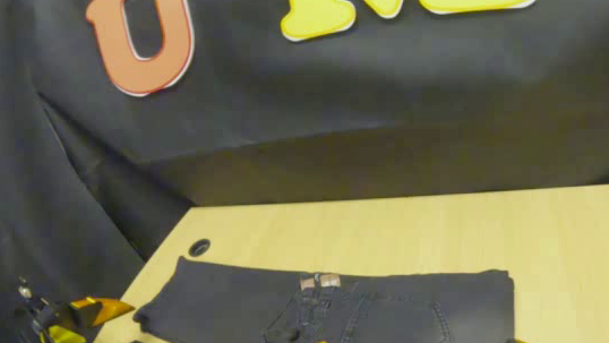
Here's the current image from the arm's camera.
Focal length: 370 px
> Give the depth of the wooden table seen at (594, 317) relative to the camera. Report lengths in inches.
About 11.9 inches.
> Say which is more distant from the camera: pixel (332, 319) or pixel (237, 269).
Pixel (237, 269).
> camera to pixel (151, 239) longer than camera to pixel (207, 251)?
Yes.
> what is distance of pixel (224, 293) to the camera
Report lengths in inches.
About 23.6 inches.
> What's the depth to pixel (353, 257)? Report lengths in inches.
About 22.8 inches.
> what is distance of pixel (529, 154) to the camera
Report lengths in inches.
About 19.8 inches.
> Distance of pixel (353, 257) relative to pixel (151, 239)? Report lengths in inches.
About 27.3 inches.
